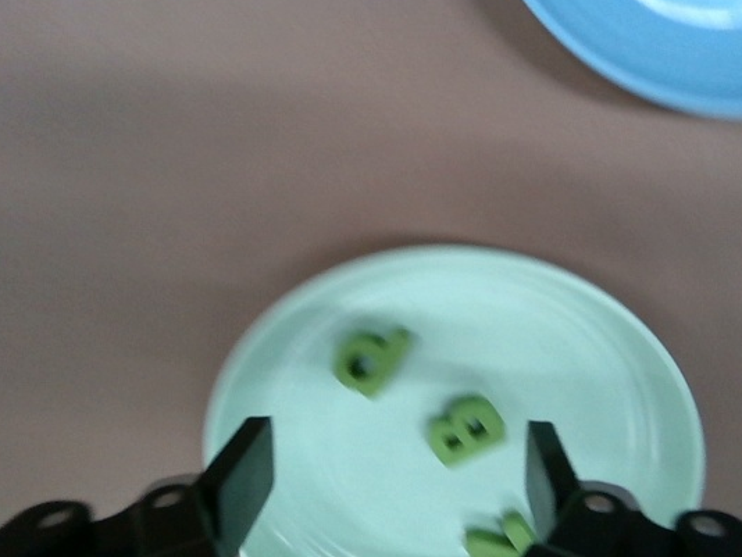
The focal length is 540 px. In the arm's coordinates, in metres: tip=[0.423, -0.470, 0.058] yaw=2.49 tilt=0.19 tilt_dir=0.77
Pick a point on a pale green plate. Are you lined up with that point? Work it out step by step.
Pale green plate: at (317, 329)
Spot straight below the gripper: (412, 361)
Offset right in the picture ≈ -0.038 m
Offset up in the picture ≈ 0.016 m
Picture right, in the arm's axes = (cos(yaw), sin(yaw)) = (cos(2.49), sin(2.49)) = (-0.795, 0.606)
Picture up, in the arm's axes = (-sin(yaw), cos(yaw)) = (-0.606, -0.795)
Move = offset right × picture right + offset up × picture up = -0.038 × (-0.795, 0.606) + 0.016 × (-0.606, -0.795) = (0.021, -0.036) m
New position = tip + move = (0.423, -0.470) + (0.021, -0.036) = (0.444, -0.506) m
Distance to move = √(0.021² + (-0.036)²) = 0.042 m
Lined up (within 0.02 m)? 0.042 ≥ 0.02, so no
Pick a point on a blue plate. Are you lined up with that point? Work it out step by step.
Blue plate: at (638, 39)
Spot straight below the gripper: (412, 361)
Offset right in the picture ≈ 0.079 m
Offset up in the picture ≈ 0.122 m
Picture right, in the arm's axes = (cos(yaw), sin(yaw)) = (cos(2.49), sin(2.49)) = (-0.795, 0.606)
Picture up, in the arm's axes = (-sin(yaw), cos(yaw)) = (-0.606, -0.795)
Move = offset right × picture right + offset up × picture up = 0.079 × (-0.795, 0.606) + 0.122 × (-0.606, -0.795) = (-0.137, -0.049) m
New position = tip + move = (0.423, -0.470) + (-0.137, -0.049) = (0.286, -0.519) m
Distance to move = √((-0.137)² + (-0.049)²) = 0.145 m
Lined up (within 0.02 m)? 0.145 ≥ 0.02, so no
